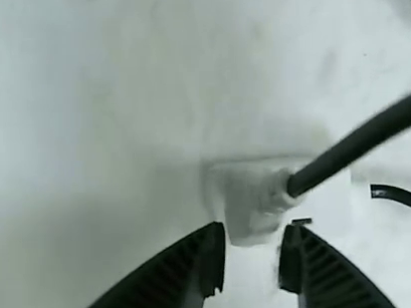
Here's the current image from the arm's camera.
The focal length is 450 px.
Q1. How far back from the lens is the surface at (115, 256)?
A1. 176 millimeters

Q2. What depth would a depth sensor at the camera report for the surface at (68, 156)?
A2. 175 millimeters

Q3. Tell me the distance from the viewpoint to the surface at (65, 269).
A3. 179 millimeters

Q4. How far does the surface at (41, 258) lie from the point of view of this shot?
A4. 180 millimeters

Q5. What depth does the camera see the surface at (358, 230) at?
A5. 164 millimeters

Q6. the depth at the surface at (274, 110)?
A6. 164 millimeters

